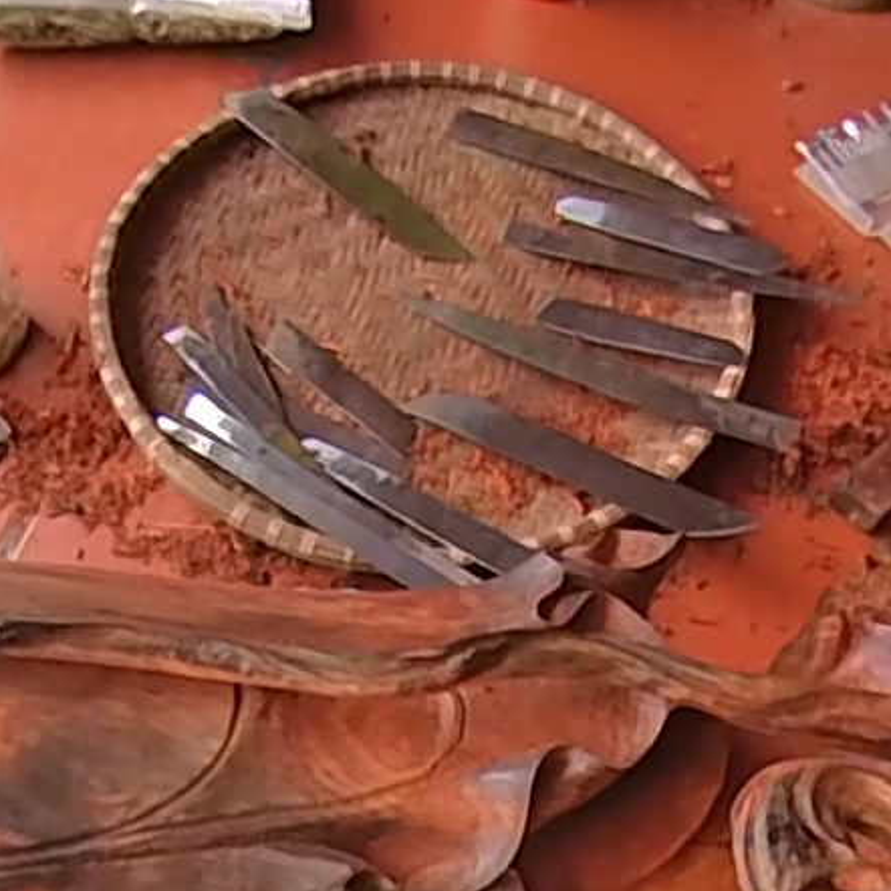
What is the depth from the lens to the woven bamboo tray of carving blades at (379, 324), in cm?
62.0
